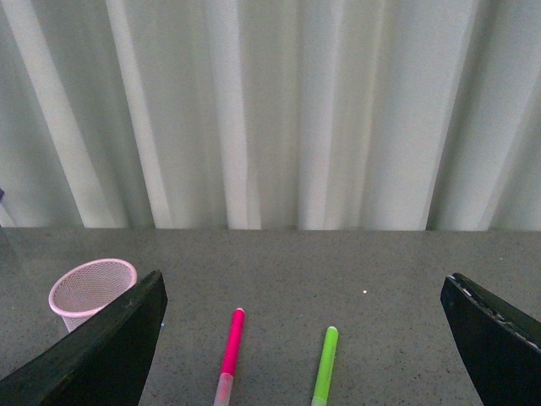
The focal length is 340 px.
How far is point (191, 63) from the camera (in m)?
0.557
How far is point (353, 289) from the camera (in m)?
0.506
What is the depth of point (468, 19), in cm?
44.8
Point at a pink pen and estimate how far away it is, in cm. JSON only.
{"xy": [230, 345], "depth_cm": 40.6}
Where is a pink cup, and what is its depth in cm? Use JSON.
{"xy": [91, 288], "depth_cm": 41.6}
